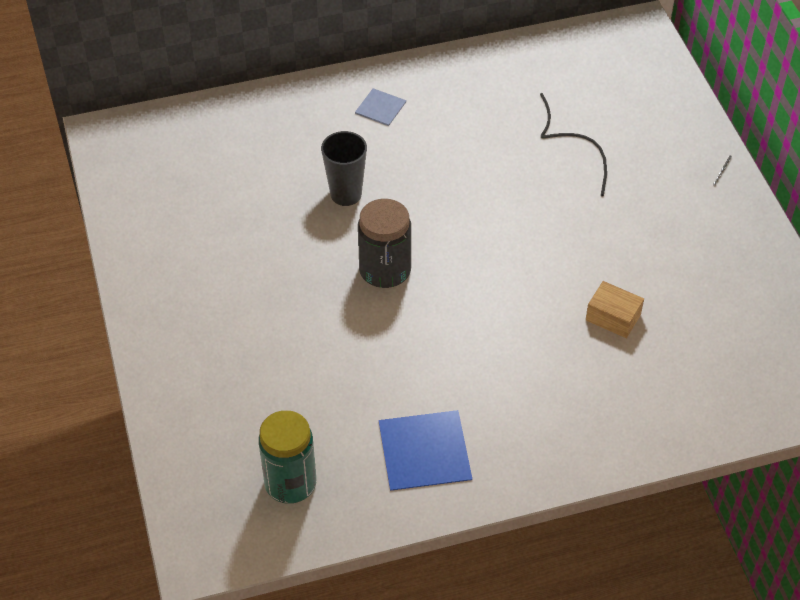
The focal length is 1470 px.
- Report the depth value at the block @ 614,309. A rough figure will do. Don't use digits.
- Two hundred four centimetres
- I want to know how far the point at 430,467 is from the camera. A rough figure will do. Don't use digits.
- One hundred ninety-two centimetres
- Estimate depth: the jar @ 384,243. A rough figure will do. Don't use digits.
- Two hundred three centimetres
